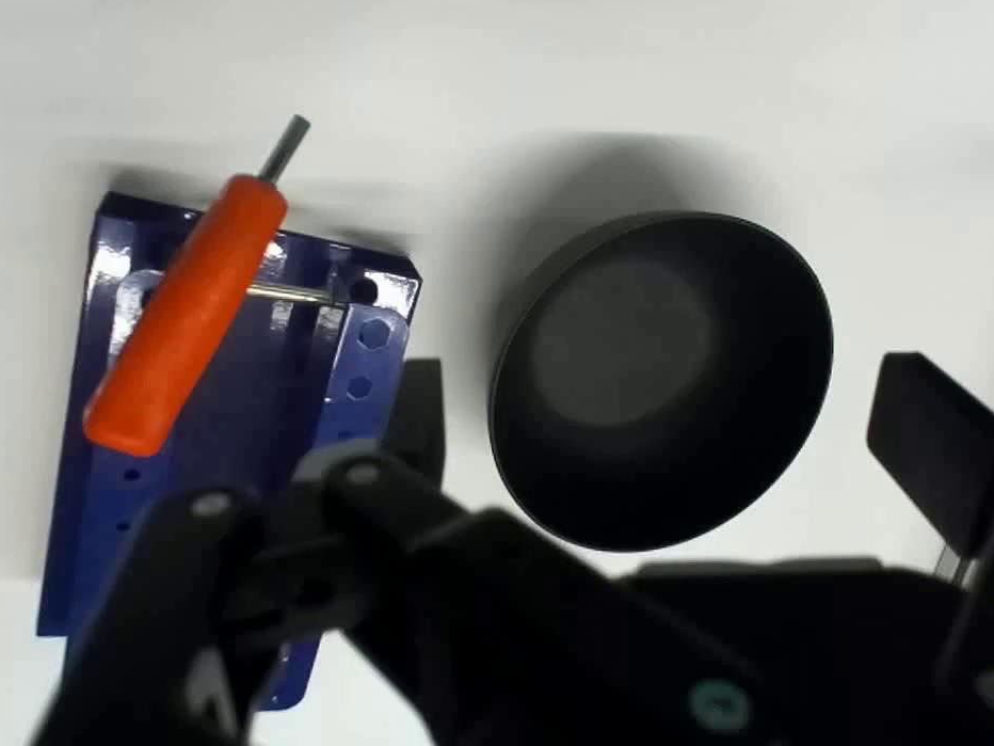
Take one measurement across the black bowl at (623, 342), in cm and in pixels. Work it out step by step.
Actual size ≈ 14.9 cm
Edge pixels: (589, 548), (728, 215)
Apparent size = √((728 - 589)² + (548 - 215)²) = 361 px
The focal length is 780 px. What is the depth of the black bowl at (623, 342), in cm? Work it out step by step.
Depth = focal length · actual size / apparent size = 780 · 14.9 / 361 = 32.2 cm
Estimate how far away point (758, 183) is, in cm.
34.2
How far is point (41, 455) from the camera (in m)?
0.29
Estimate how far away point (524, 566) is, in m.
0.09
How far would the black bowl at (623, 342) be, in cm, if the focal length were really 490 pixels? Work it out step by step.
Depth = focal length · actual size / apparent size = 490 · 14.9 / 361 = 20.2 cm
